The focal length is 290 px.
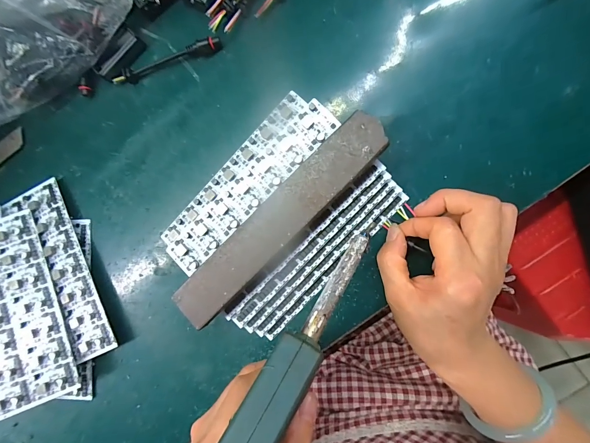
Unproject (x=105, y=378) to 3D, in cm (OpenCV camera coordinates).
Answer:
(-18.7, 15.5, 28.4)

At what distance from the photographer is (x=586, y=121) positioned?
229 mm

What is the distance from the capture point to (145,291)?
11.06 inches

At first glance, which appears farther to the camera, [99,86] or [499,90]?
[99,86]

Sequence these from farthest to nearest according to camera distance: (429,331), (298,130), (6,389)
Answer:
(6,389) > (298,130) > (429,331)

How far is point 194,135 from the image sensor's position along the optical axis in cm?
27.7

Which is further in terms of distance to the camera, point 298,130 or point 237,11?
point 237,11

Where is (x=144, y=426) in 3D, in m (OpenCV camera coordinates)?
(-0.145, 0.197, 0.278)

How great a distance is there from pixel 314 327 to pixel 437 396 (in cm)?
19.8

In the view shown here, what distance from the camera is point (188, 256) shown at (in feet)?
0.798

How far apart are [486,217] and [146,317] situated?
302 millimetres

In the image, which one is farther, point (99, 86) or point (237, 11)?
point (99, 86)

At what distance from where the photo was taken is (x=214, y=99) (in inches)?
10.70

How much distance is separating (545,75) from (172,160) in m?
0.332

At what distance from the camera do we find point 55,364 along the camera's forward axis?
26.4cm

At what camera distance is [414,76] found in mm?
248

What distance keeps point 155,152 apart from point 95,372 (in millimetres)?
224

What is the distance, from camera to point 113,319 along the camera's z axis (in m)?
0.278

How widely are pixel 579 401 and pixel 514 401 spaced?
1.057m

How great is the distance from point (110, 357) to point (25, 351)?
0.070m

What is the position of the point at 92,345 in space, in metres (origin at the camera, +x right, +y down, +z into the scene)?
(-0.191, 0.117, 0.273)

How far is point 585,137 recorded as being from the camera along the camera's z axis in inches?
9.00

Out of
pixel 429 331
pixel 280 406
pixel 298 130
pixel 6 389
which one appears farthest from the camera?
pixel 6 389
